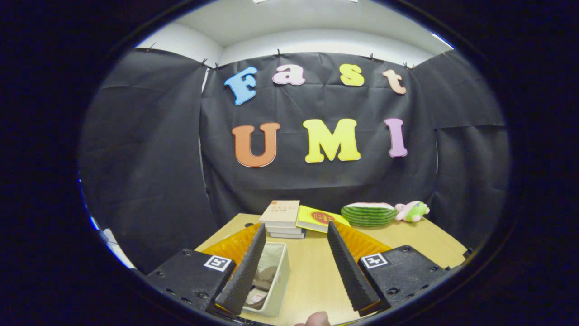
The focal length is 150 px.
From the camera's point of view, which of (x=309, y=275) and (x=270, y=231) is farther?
(x=270, y=231)

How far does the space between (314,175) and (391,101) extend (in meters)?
0.847

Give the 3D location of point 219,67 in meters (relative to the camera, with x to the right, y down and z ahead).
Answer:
(-0.683, -1.049, 0.895)

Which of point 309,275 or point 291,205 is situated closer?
point 309,275

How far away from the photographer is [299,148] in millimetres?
917

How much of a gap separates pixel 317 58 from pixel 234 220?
144.8cm

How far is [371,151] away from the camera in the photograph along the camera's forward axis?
2.843 feet

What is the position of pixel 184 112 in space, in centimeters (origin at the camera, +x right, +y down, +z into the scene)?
(-79.4, -46.7, 77.7)

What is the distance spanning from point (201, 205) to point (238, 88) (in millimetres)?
1047

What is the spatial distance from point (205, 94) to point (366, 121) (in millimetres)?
1255

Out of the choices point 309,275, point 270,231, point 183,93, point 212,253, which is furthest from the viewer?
point 183,93

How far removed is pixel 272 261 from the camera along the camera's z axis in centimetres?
36.8

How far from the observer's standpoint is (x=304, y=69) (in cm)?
83.7

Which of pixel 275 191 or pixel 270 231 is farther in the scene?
pixel 275 191

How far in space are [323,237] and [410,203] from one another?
52.5 cm

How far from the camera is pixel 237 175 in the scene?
3.203 ft

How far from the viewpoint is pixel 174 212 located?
690mm

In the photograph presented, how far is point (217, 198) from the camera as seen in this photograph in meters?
1.020

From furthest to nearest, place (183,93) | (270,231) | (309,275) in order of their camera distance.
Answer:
1. (183,93)
2. (270,231)
3. (309,275)

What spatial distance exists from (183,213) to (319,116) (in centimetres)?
117.2

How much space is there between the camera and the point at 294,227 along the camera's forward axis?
60.7cm

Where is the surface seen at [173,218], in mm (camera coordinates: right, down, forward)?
(-789, 371, 673)

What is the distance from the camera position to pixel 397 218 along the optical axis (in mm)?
602
